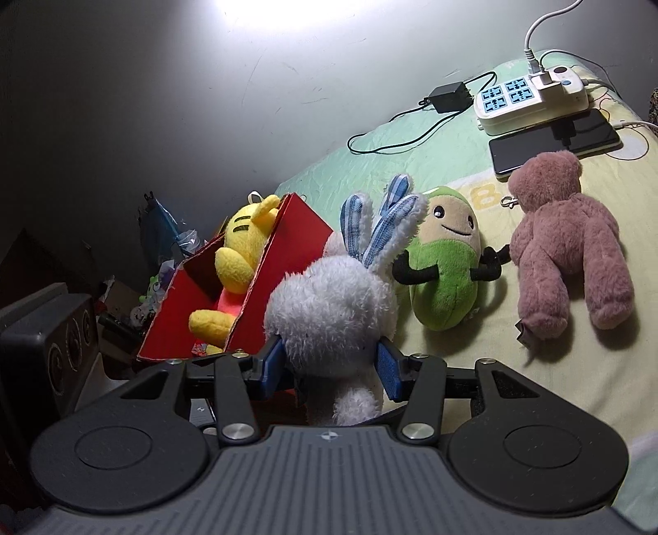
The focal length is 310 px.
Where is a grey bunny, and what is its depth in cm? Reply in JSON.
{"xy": [333, 305], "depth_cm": 12.9}
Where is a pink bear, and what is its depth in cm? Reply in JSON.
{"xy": [572, 247], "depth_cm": 16.7}
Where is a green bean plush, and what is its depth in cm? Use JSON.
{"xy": [446, 272], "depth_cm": 22.1}
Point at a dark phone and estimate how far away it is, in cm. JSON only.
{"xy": [551, 144], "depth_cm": 26.1}
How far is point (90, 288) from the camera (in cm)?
204.1
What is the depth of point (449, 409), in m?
0.194
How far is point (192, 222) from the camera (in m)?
1.040
